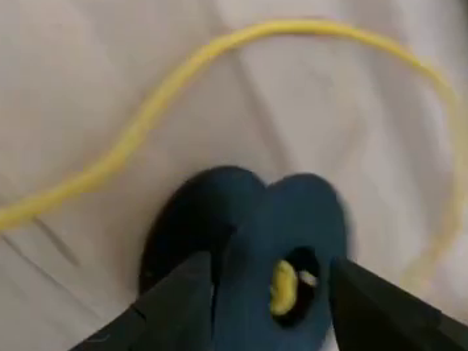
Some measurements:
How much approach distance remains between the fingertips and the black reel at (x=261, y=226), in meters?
0.022 meters.

